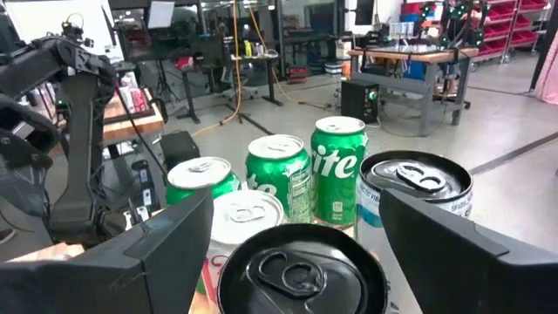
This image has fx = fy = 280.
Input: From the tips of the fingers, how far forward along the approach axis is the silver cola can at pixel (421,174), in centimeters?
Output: Approximately 3.9 cm.
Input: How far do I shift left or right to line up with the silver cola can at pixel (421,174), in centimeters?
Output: Approximately 6.5 cm right.
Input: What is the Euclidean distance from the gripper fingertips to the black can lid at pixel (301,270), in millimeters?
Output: Looks like 25 mm.
